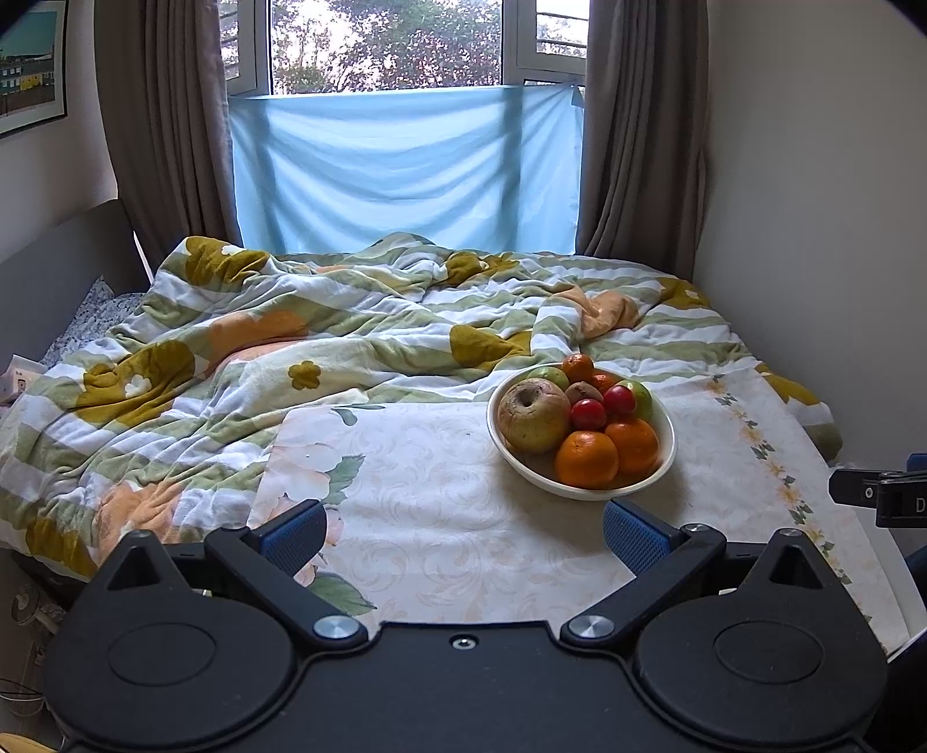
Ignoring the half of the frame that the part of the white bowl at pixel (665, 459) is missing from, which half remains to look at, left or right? Right
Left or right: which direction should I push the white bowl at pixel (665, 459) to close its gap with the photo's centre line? Left
